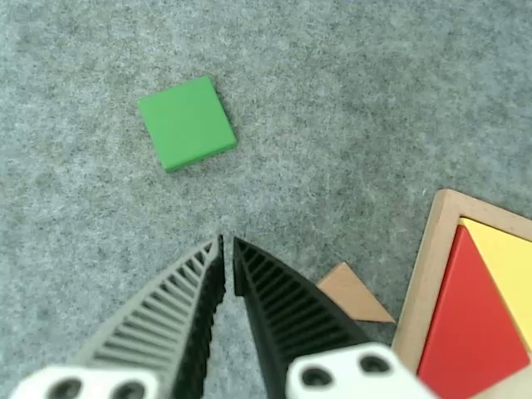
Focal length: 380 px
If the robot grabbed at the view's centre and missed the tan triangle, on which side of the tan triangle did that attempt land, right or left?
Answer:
Left.
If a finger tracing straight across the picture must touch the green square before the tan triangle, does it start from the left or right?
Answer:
Left.
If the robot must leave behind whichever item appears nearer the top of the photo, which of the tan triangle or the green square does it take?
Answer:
The tan triangle.
